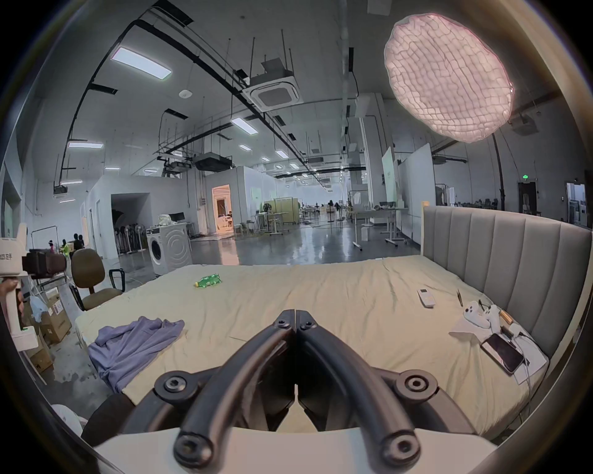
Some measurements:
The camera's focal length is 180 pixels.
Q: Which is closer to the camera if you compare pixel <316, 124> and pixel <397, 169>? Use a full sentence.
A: Of pixel <316, 124> and pixel <397, 169>, the shallower in depth is pixel <397, 169>.
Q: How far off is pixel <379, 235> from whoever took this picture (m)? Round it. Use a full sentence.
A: The distance between the lens and pixel <379, 235> is 4.2 meters.
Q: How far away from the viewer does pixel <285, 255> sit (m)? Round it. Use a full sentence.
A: The picture puts pixel <285, 255> at a depth of 3.5 meters.
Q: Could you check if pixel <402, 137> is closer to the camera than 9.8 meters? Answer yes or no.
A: yes
